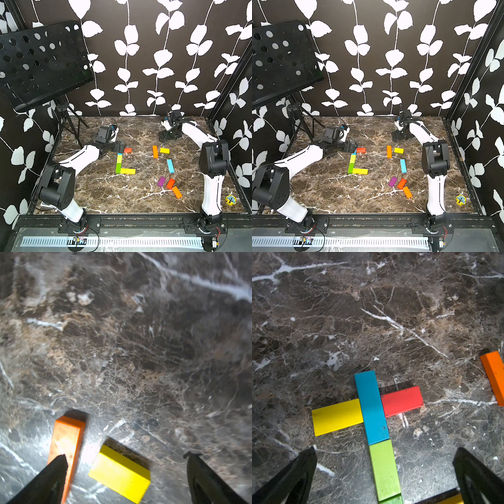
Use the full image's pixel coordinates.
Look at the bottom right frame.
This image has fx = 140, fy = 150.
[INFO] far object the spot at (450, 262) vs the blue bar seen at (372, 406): the spot at (450, 262)
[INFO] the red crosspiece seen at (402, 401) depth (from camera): 20.1 centimetres
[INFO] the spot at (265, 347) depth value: 19.9 centimetres
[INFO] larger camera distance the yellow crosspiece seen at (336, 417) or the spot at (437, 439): the spot at (437, 439)
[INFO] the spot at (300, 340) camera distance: 20.9 centimetres
